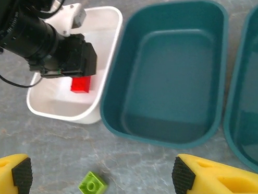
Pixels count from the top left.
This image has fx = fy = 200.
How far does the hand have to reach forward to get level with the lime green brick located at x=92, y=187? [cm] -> 14.6 cm.
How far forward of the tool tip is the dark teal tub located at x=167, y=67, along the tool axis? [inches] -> 10.9 in.
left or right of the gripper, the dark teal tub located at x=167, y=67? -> Right.
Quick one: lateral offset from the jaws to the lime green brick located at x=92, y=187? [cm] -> Left 1.3 cm.
